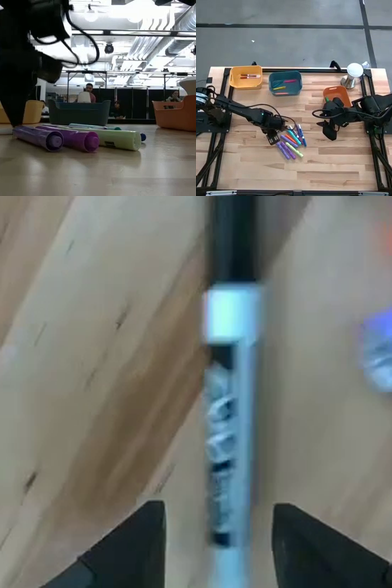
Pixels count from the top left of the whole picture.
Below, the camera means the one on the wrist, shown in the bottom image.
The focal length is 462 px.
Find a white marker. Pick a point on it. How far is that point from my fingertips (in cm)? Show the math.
Where the fingertips would meet: at (227, 527), depth ≈ 11.0 cm
White marker: at (223, 494), depth ≈ 10.9 cm
Ahead = object depth - fingertip depth = 10.9 - 11.0 = -0.1 cm
Right of the fingertips ≈ -0.1 cm
Down from the fingertips ≈ -0.8 cm
Total distance = √(ahead² + right² + down²) = √((-0.1)² + (-0.1)² + (-0.8)²) = 0.8 cm
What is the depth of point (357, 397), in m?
0.115
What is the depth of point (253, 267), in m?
0.097
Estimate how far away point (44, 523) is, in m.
0.114
